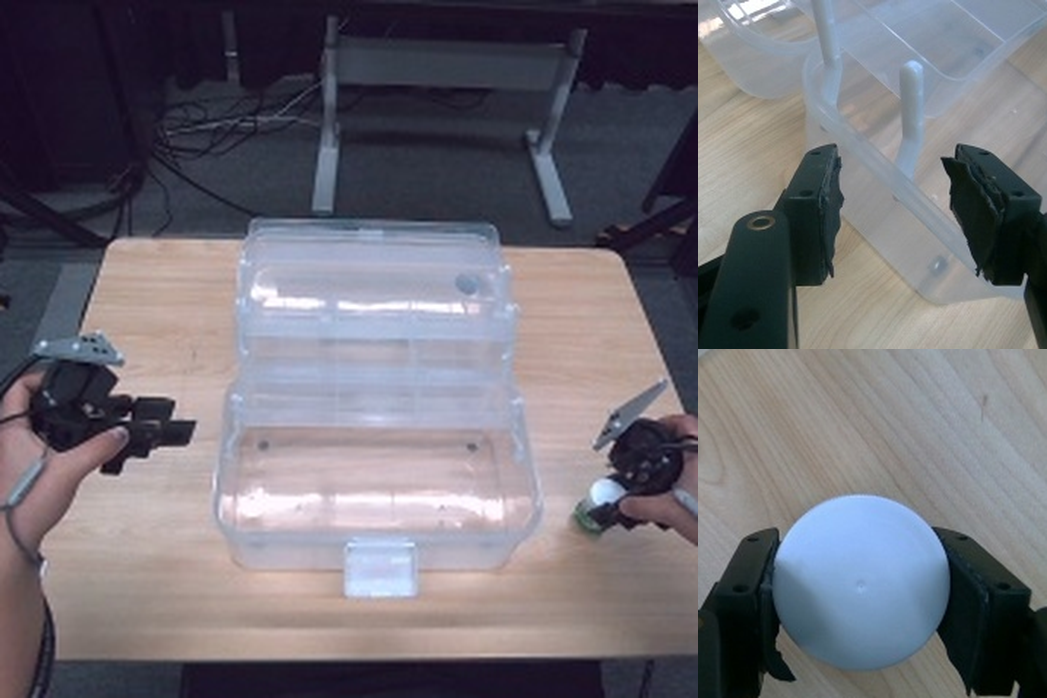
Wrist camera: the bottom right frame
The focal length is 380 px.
(1) Tell me how far it is between the surface at (995, 529) and the white-capped bottle at (862, 581). A rough figure will do. Spell it out.
Solution: ninety-three millimetres
(2) How far off is the surface at (814, 361) from the surface at (750, 405)? A rough figure will do. Spell it out.
Solution: thirty millimetres
(3) What's the spatial distance between the surface at (982, 503) and the surface at (728, 631)? A rough figure will do. Spell it out.
Solution: one hundred sixteen millimetres
(4) From where the camera stands, is the white-capped bottle at (862, 581) or the surface at (982, 503) closer?
Solution: the white-capped bottle at (862, 581)
